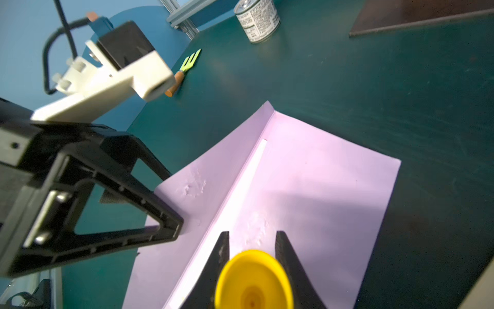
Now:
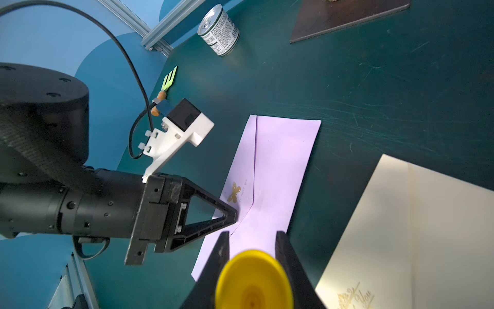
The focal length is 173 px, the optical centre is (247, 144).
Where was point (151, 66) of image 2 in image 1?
[172, 45]
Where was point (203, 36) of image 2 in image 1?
[239, 16]
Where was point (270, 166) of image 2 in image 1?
[310, 185]
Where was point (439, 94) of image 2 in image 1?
out of view
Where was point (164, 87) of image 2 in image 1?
[183, 68]
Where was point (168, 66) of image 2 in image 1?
[191, 48]
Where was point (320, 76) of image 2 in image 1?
[397, 80]
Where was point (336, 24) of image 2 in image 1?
[423, 17]
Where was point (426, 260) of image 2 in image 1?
out of view
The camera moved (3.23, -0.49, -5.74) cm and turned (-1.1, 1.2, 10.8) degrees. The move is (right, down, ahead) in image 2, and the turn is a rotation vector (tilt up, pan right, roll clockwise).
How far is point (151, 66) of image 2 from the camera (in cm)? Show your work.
Same point in image 1: (172, 45)
Lens distortion: small, but non-square pixels can throw off triangulation
Depth by eye ≈ 66.3 cm
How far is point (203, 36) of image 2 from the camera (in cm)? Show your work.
Same point in image 1: (239, 16)
Lens distortion: small, but non-square pixels can throw off triangulation
Depth by eye ≈ 38.2 cm
